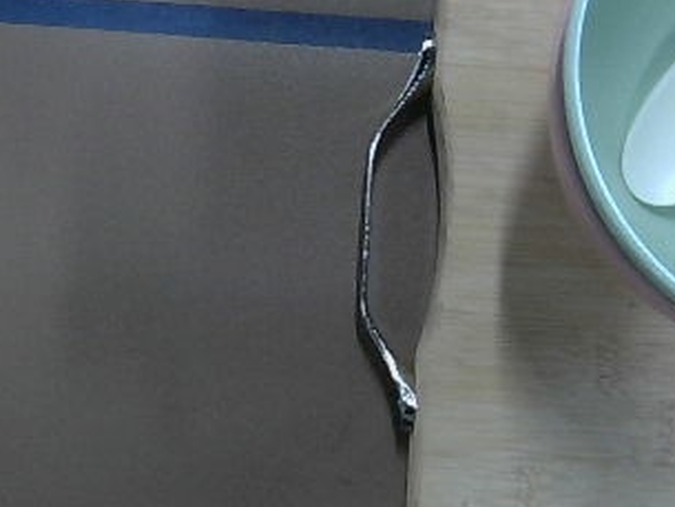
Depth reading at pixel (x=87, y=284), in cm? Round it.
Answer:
31
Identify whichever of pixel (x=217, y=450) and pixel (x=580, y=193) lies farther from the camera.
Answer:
pixel (x=217, y=450)
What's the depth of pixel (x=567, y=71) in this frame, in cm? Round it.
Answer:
24
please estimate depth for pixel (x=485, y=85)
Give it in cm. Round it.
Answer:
31
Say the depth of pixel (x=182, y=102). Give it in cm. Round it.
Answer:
32
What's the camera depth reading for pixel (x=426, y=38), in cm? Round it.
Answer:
32
